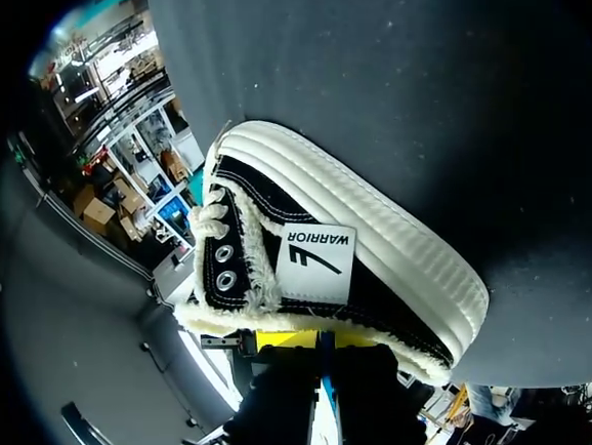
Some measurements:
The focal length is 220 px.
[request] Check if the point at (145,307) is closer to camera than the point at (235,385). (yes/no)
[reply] No
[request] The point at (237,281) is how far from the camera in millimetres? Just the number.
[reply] 100
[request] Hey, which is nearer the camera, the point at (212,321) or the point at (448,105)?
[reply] point at (448,105)
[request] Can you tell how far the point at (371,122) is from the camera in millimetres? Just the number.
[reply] 79
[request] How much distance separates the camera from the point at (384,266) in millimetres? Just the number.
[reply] 85
